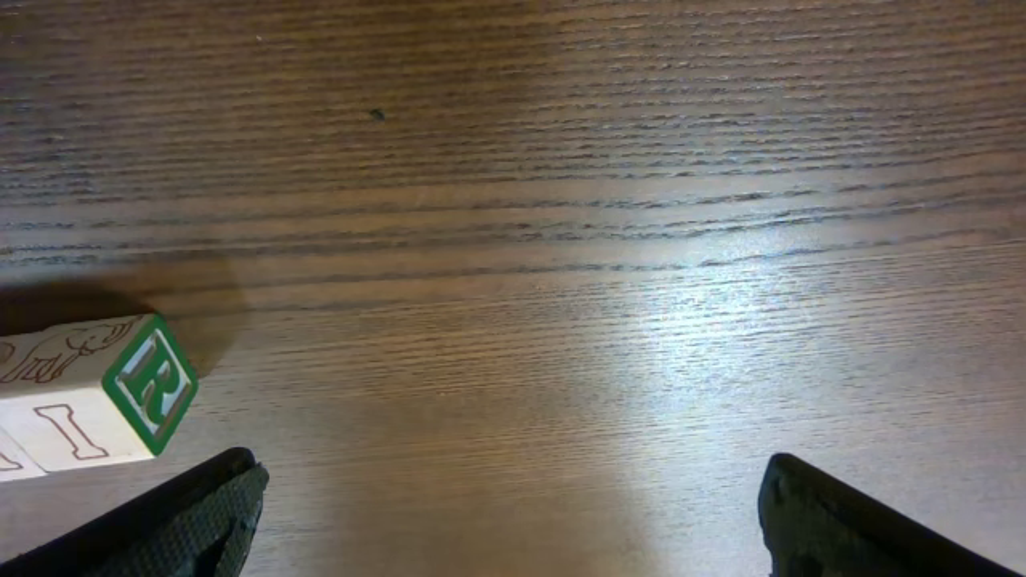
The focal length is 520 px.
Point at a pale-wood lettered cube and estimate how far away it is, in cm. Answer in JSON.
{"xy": [98, 377], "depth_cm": 12.6}
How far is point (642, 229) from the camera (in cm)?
14.6
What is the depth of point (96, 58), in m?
0.113
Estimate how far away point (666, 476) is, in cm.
20.7
